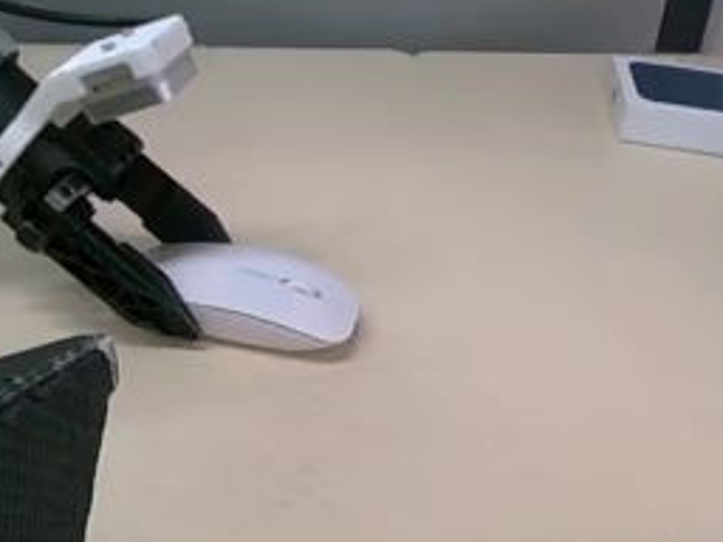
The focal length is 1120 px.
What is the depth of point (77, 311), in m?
0.458
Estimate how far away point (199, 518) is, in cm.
37.1
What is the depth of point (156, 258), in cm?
48.7
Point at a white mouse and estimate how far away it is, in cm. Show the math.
Location: (264, 297)
Opposite edges: (174, 283), (356, 314)
Size in the image = sqrt((356 - 174)^2 + (314 - 283)^2) = 185 px
Actual size ≈ 7.8 cm
Depth = focal length * actual size / size in the image = 1120 * 7.8 / 185 = 47.2 cm
